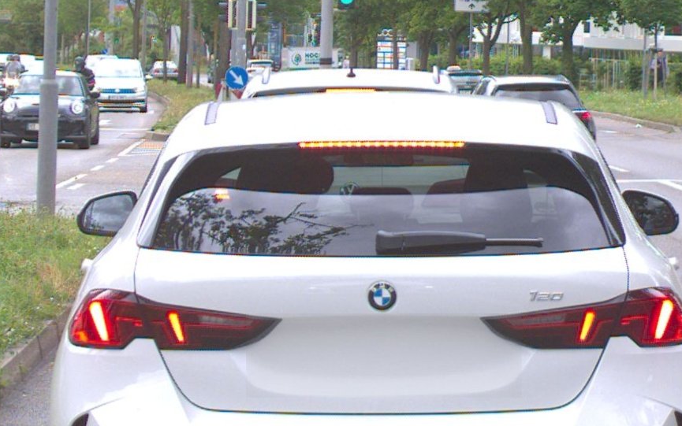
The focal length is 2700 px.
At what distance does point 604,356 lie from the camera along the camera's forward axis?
6.98 metres

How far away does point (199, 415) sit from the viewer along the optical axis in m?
6.87

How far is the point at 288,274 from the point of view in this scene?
22.4 ft

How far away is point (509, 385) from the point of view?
683 centimetres

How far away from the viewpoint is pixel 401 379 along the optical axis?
22.3ft

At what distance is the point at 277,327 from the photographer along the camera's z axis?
683cm

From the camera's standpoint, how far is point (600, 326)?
22.4 feet
